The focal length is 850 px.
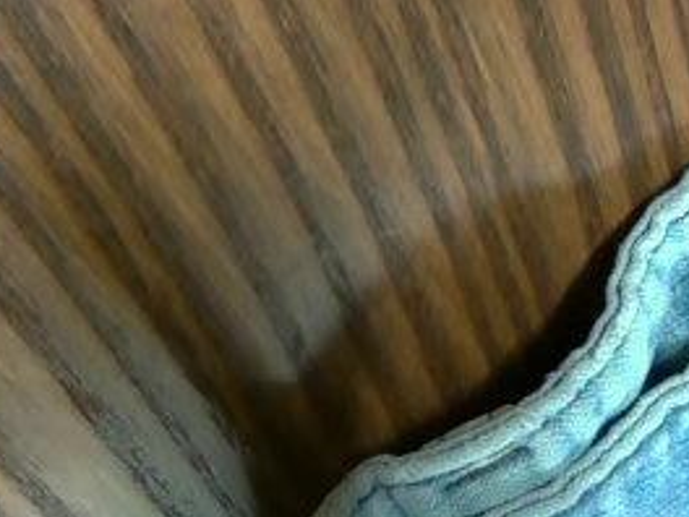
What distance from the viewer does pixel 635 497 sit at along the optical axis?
0.371ft

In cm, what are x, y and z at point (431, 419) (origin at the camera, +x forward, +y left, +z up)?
(11.3, -1.2, -2.2)

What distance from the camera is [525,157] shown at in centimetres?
9.9

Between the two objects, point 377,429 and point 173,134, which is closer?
point 173,134

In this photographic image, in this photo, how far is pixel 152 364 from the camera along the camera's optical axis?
9.6 centimetres

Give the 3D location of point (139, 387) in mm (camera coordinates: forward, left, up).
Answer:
(97, 24, -15)

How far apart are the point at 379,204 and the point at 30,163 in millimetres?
37

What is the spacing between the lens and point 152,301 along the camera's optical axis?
0.093 meters

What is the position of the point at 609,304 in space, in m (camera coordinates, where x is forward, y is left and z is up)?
(0.105, -0.033, -0.006)

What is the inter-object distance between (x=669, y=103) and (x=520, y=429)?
0.139ft

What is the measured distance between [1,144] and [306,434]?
0.051 meters

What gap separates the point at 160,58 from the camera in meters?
0.081

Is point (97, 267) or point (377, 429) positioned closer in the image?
point (97, 267)

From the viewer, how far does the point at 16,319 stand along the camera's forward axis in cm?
8.9

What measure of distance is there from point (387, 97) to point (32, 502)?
6.3cm

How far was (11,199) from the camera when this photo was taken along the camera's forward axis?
0.272 ft

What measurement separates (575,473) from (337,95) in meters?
0.058

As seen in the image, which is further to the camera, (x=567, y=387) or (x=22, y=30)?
(x=567, y=387)

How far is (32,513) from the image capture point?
0.101 metres

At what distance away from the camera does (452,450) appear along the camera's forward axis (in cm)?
10.2
